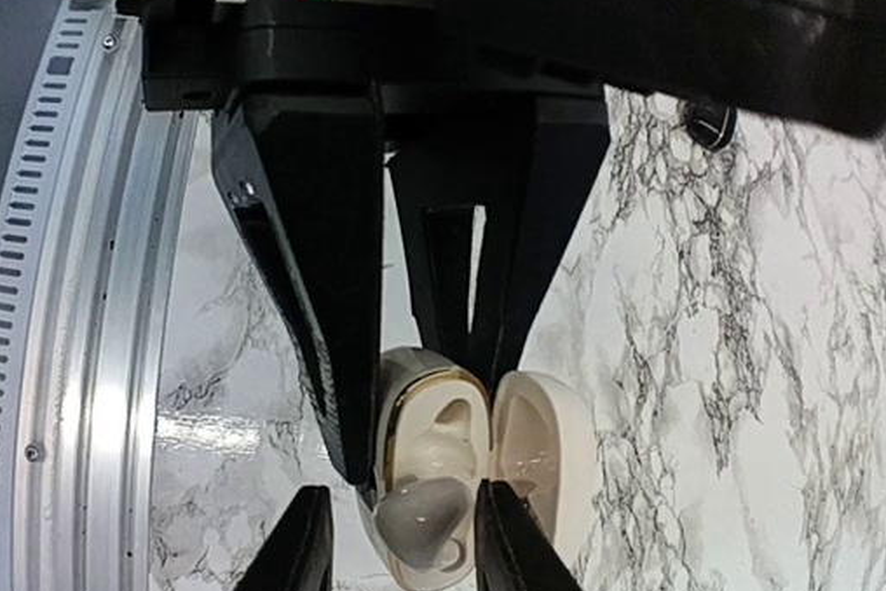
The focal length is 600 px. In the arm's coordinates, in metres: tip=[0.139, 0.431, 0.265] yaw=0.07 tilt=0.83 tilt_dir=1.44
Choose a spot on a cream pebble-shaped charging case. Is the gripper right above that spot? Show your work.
Cream pebble-shaped charging case: at (443, 441)
Going straight down, the gripper lands at: (393, 503)
Error right in the picture ≈ 0.010 m
Error up in the picture ≈ 0.011 m
Picture right, in the arm's axes = (cos(yaw), sin(yaw)) = (cos(0.07), sin(0.07)) = (0.998, 0.070)
Picture up, in the arm's axes = (-sin(yaw), cos(yaw)) = (-0.070, 0.998)
Move = error right * picture right + error up * picture up = 0.010 * (0.998, 0.070) + 0.011 * (-0.070, 0.998) = (0.009, 0.012) m
Target = tip + move = (0.139, 0.431) + (0.009, 0.012) = (0.148, 0.443) m
Distance to move = sqrt(0.009^2 + 0.012^2) = 0.015 m
Lined up (within 0.02 m)? 0.015 < 0.02, so yes
